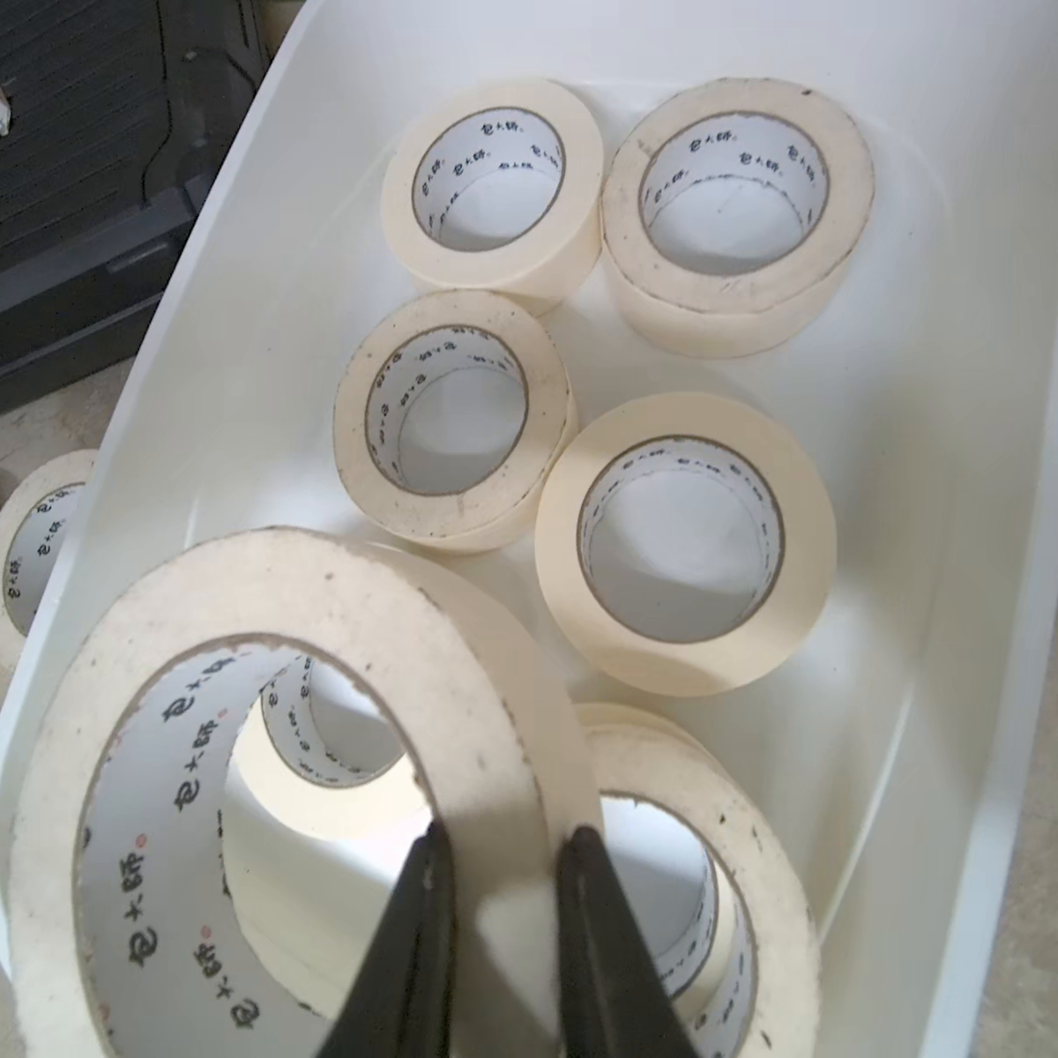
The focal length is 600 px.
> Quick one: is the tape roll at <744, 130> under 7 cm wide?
No.
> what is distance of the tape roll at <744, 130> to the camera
Roughly 11.1 in.
